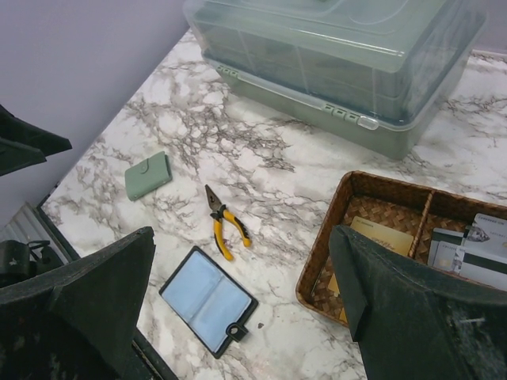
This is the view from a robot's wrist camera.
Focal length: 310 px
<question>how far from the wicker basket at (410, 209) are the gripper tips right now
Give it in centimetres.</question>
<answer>~37.4 centimetres.</answer>
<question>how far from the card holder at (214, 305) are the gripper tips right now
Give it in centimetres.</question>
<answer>~38.4 centimetres.</answer>
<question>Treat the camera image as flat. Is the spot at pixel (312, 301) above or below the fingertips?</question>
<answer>Below.</answer>
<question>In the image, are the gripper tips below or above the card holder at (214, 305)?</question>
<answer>Above.</answer>
